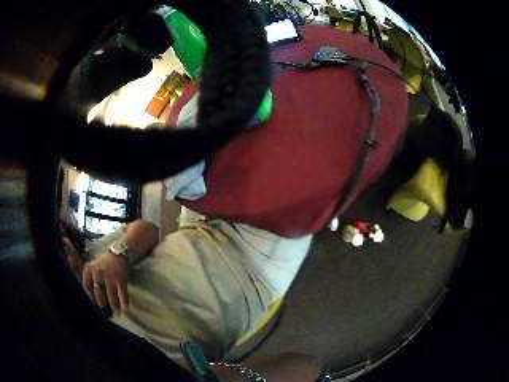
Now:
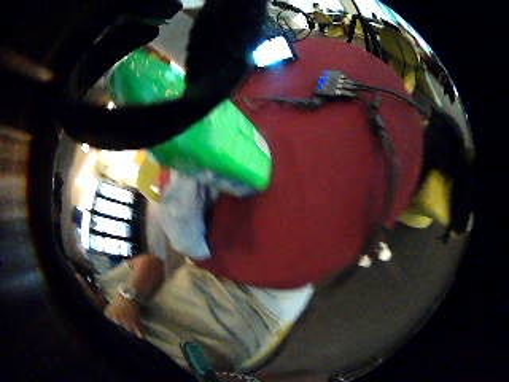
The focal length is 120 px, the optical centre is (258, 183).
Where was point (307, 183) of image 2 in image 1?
[305, 116]
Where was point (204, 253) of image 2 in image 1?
[201, 191]
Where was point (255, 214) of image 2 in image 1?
[256, 144]
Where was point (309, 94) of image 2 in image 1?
[308, 60]
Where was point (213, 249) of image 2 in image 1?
[210, 184]
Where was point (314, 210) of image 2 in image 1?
[311, 134]
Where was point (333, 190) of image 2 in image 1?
[327, 119]
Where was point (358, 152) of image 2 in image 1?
[348, 97]
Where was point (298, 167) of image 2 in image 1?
[297, 106]
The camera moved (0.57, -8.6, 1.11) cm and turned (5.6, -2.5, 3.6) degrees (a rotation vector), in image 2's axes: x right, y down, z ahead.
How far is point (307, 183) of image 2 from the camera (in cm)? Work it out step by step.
Same point in image 1: (305, 116)
Lens distortion: too large to triangulate
Depth by eye ~ 14.5 cm
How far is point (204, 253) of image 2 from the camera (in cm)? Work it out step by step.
Same point in image 1: (201, 191)
Lens distortion: too large to triangulate
Depth by eye ~ 18.3 cm
